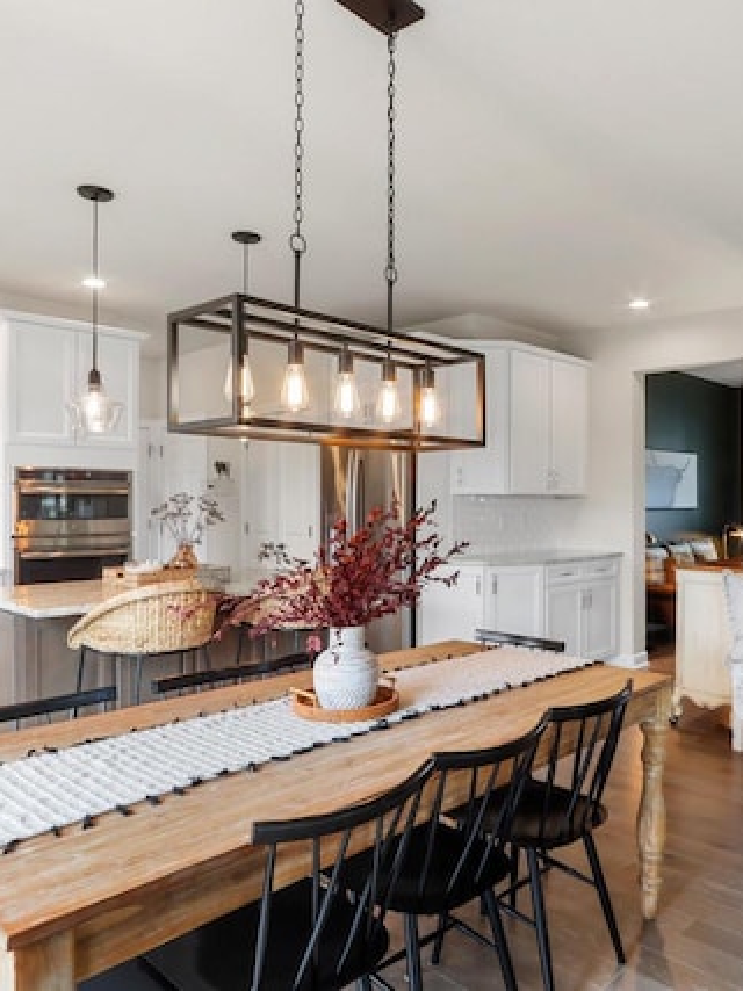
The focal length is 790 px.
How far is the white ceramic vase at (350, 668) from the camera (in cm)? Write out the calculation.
Opposite edges: (345, 627), (345, 711)
Actual size ≈ 22.0 cm
Size in the image = 711 − 627 = 84 px
Distance = focal length × actual size / size in the image = 790 × 22.0 / 84 = 206.9 cm
